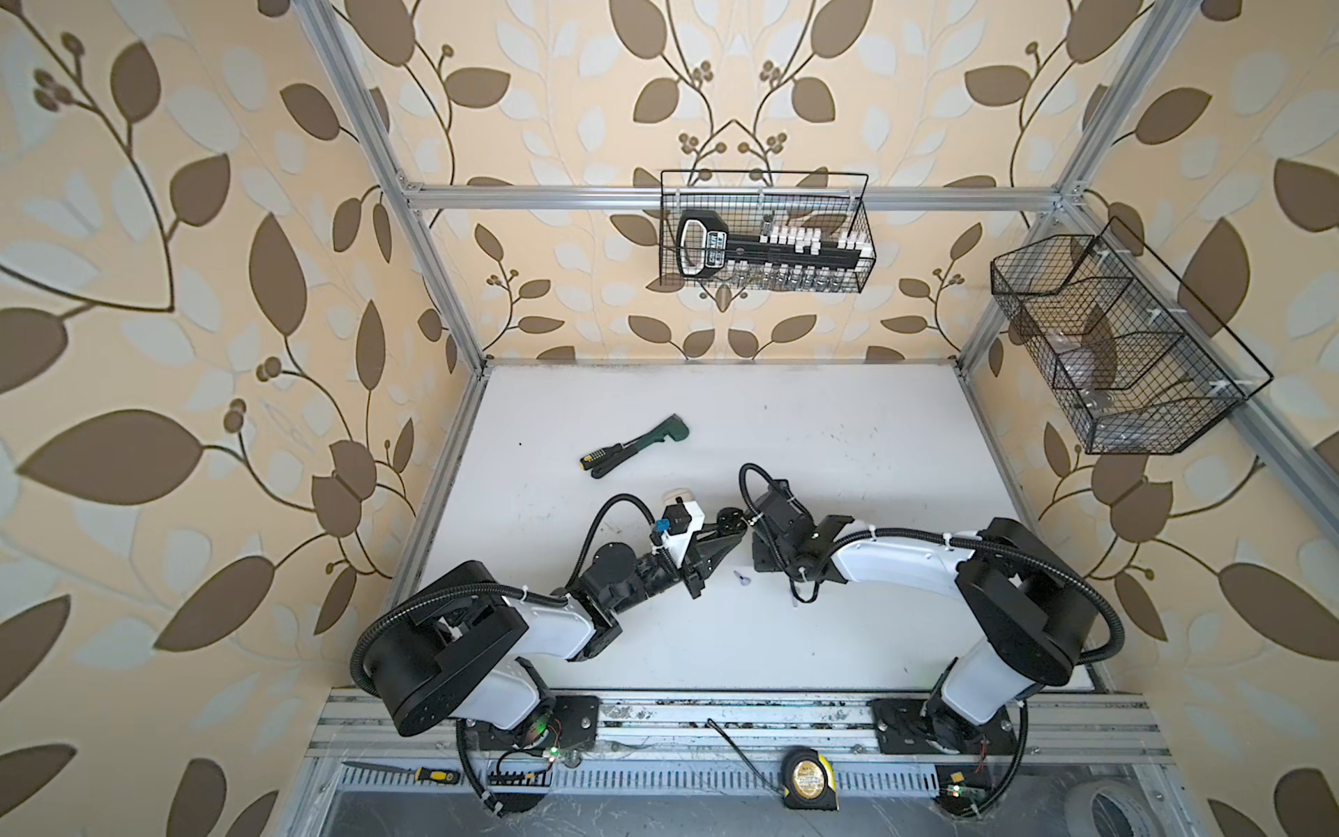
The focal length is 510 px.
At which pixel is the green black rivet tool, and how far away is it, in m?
(674, 428), 1.087 m
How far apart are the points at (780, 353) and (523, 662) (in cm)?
86.0
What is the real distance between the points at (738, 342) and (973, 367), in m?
0.568
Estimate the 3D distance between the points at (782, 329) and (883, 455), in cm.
35.9
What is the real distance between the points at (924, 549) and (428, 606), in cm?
47.9
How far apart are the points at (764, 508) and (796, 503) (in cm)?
12.3
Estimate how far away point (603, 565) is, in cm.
63.9
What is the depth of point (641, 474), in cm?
103.1
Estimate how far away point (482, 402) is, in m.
1.165
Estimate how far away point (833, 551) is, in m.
0.618
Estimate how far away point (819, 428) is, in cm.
109.6
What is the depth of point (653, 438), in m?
1.073
